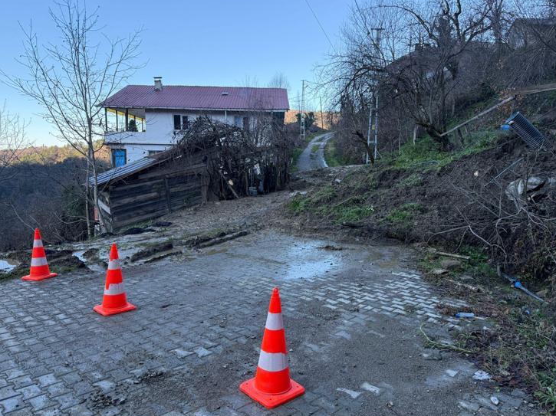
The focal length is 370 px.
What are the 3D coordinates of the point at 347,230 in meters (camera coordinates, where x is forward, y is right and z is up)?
(8.49, 1.59, -0.53)

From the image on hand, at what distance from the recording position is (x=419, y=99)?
41.0ft

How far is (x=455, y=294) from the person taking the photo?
4.77 meters

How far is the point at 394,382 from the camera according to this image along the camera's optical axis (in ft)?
9.48

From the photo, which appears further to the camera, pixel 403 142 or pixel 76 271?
pixel 403 142

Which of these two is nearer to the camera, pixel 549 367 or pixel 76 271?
pixel 549 367

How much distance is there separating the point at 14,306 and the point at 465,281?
597 centimetres

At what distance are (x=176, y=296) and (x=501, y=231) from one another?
198 inches

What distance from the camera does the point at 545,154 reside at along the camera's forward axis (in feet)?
23.6

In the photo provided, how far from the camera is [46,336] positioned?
3760 millimetres

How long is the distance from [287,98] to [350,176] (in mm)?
19895

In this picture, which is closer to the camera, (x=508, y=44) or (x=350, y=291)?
(x=350, y=291)

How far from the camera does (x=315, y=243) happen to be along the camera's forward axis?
8156 millimetres

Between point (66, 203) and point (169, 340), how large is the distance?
17949 millimetres

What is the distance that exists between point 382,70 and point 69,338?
12.1 m

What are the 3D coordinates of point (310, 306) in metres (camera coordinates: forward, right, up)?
(4.50, 0.39, -1.20)

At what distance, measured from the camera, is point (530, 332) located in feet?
11.5

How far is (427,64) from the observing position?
41.8 ft

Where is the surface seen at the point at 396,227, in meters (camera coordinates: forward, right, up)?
(7.79, 2.50, -0.40)

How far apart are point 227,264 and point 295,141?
504 inches

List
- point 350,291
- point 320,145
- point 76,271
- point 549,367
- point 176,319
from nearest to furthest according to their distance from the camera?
point 549,367, point 176,319, point 350,291, point 76,271, point 320,145

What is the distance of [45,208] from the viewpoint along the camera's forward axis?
66.8 feet

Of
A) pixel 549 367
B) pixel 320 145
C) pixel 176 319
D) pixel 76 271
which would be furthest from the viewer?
pixel 320 145
